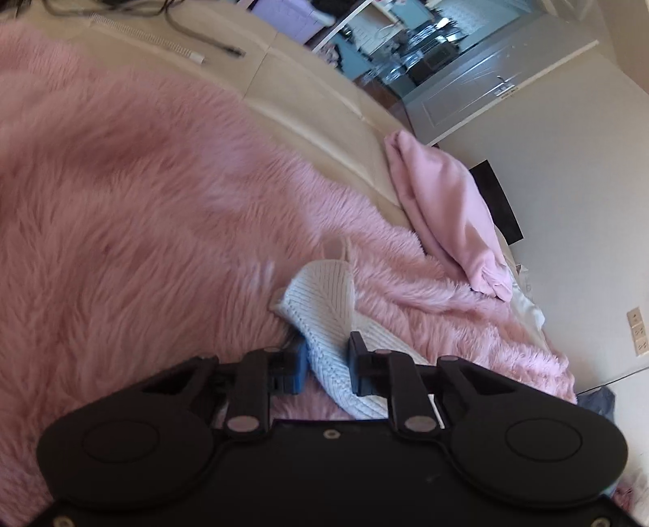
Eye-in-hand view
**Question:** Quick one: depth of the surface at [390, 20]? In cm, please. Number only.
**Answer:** 114.3

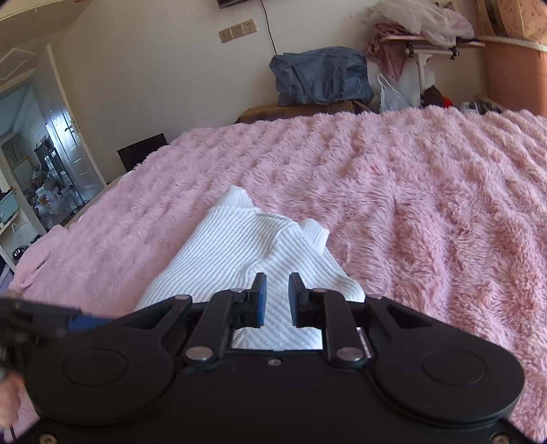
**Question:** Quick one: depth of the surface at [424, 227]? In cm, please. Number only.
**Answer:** 23.8

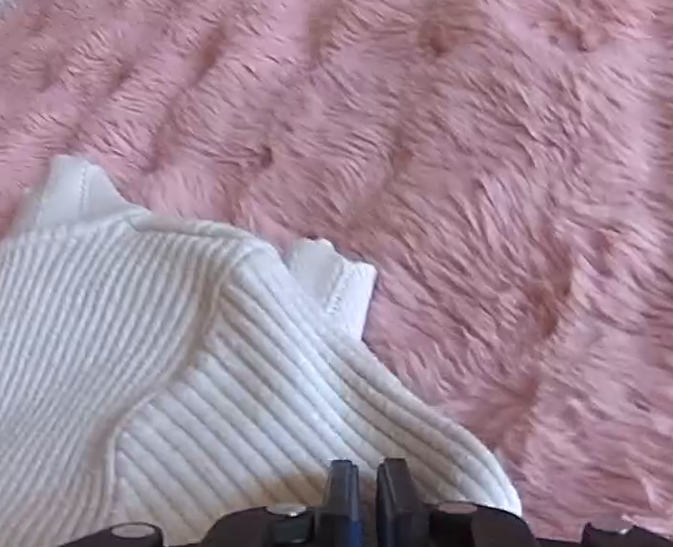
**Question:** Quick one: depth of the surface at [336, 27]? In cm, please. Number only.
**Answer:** 35.1

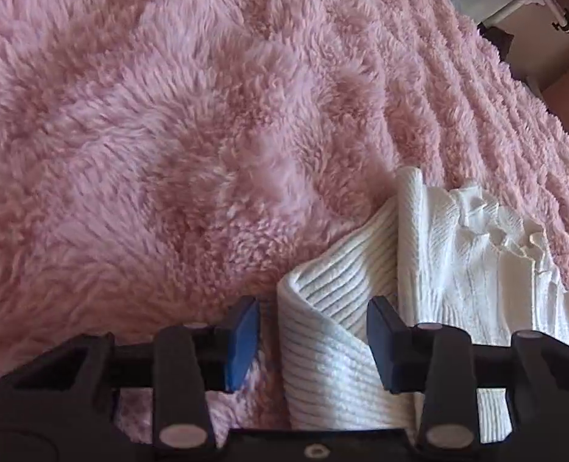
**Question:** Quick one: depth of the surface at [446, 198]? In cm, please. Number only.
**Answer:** 29.7

